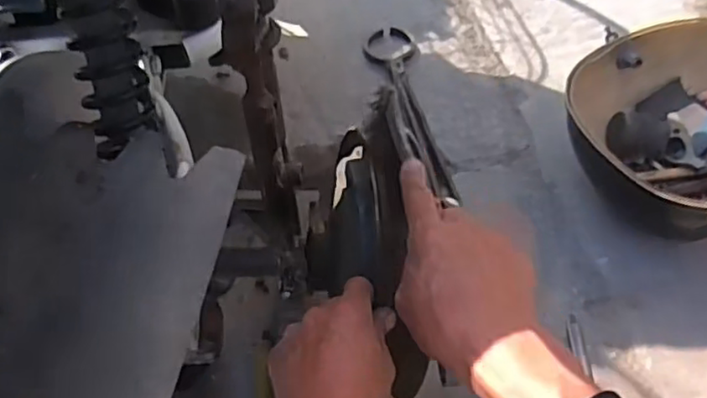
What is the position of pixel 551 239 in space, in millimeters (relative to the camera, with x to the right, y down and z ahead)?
(285, 58, 951)

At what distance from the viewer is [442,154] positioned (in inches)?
40.32

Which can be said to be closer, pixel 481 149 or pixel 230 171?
pixel 230 171

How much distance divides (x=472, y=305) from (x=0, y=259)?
273mm

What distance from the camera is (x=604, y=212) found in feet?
3.197

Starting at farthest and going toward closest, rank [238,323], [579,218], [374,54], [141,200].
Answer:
[374,54], [579,218], [238,323], [141,200]

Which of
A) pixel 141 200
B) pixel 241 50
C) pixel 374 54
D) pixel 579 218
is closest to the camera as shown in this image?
pixel 141 200

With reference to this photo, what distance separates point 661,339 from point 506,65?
1.670 ft

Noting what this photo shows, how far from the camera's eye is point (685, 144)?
988 millimetres

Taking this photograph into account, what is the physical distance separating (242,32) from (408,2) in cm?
85.3

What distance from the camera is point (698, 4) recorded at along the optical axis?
1229 mm

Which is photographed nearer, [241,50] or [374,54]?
[241,50]

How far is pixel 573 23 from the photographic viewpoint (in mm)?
1166

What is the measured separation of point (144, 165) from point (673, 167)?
0.851m

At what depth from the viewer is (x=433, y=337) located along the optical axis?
0.405 metres

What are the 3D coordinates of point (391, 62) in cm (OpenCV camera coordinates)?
(6.4, -23.1, 110.6)

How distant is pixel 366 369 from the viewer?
43.7 centimetres

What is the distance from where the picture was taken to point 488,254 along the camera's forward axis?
1.396 ft

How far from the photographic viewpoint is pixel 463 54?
115.1cm

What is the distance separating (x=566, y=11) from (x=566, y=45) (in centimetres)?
8.7

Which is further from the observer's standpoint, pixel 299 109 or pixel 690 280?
pixel 299 109

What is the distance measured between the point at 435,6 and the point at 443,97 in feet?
0.729

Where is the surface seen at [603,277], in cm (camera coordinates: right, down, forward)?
(34.7, 10.9, 92.1)
